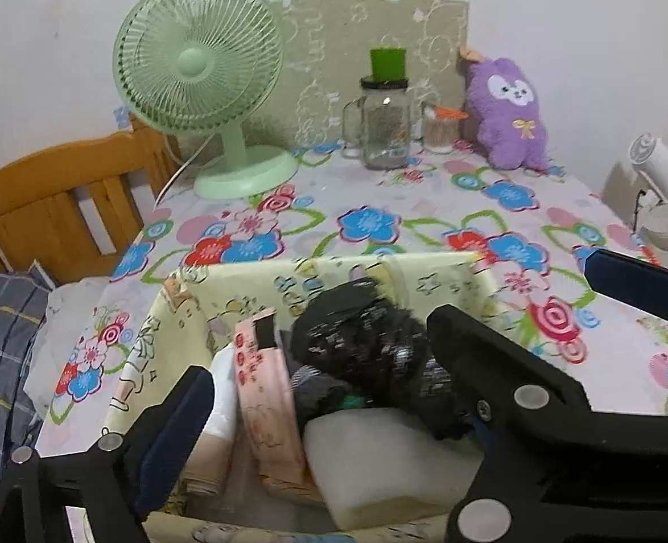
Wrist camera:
The z-distance from the camera to the spot at pixel (x=350, y=143) is 617mm.
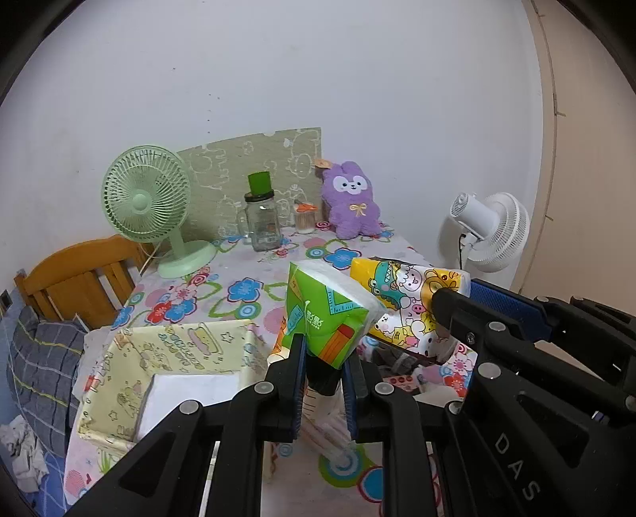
The z-distance from the camera to the spot at pixel (x=235, y=284) is 478mm.
